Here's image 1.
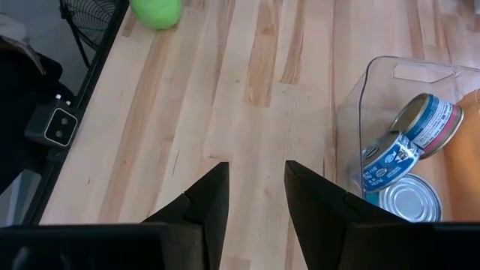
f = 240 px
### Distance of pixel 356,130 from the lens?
Looks like 37.6cm.

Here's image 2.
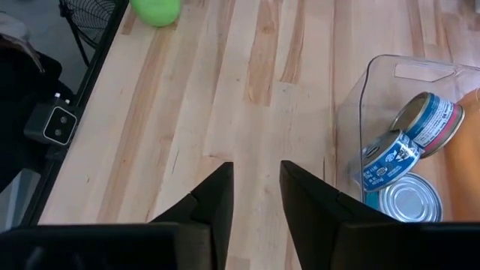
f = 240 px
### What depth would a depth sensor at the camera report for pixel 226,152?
Looks like 35.1cm.

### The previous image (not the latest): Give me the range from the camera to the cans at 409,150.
It's about 27.5cm away.

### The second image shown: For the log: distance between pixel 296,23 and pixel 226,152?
Just about 27.1cm.

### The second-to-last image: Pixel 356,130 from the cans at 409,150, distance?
That's roughly 10.6cm.

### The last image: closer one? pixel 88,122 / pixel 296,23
Pixel 88,122 is closer.

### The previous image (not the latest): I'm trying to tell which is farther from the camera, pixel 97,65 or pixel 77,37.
Pixel 77,37, by depth.

